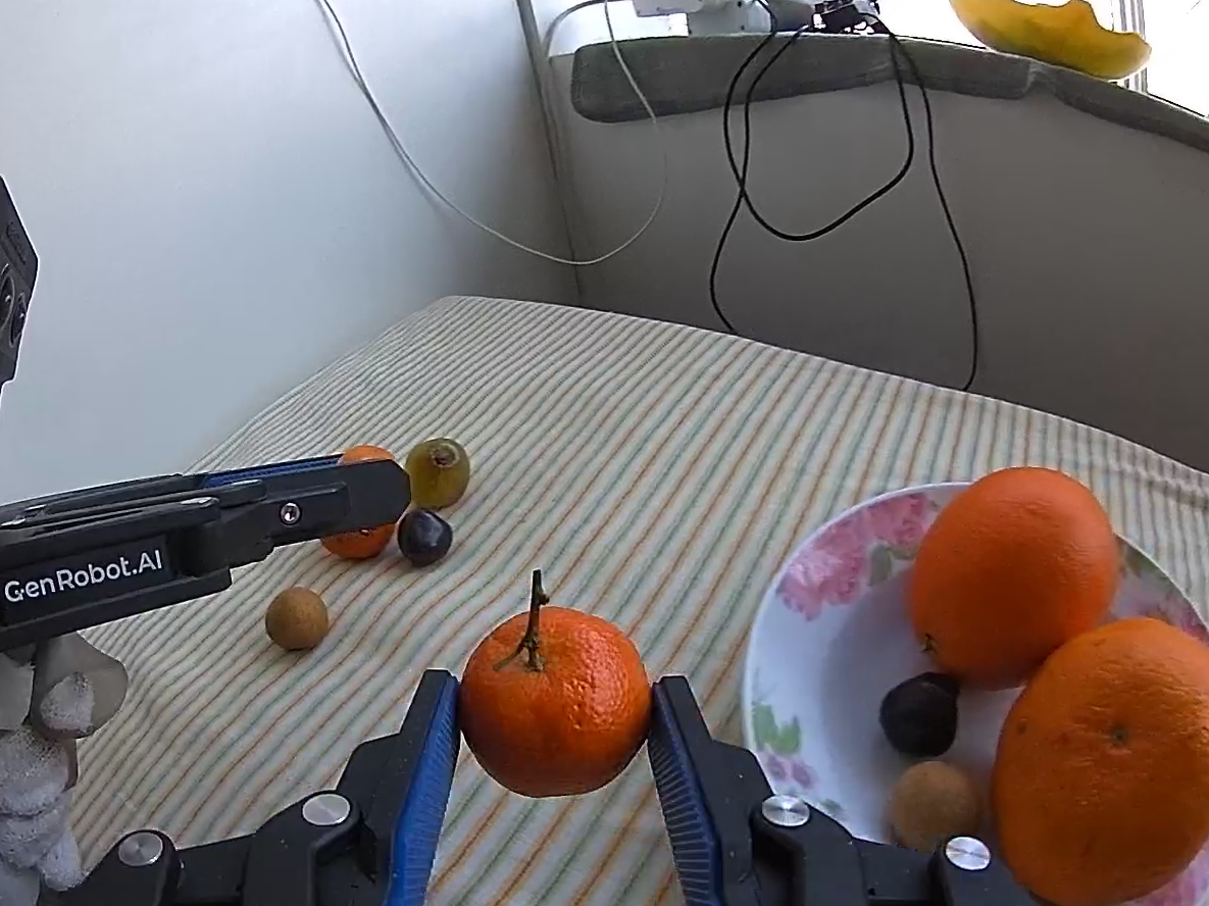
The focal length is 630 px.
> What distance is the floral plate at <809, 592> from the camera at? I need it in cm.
Approximately 18.5 cm
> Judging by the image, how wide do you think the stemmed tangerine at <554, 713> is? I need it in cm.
Approximately 3.5 cm
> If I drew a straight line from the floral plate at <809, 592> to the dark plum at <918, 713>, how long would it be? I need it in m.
Approximately 0.053 m
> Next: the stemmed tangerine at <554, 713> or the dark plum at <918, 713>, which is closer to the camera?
The stemmed tangerine
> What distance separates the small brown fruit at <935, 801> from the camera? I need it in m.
Approximately 0.126 m
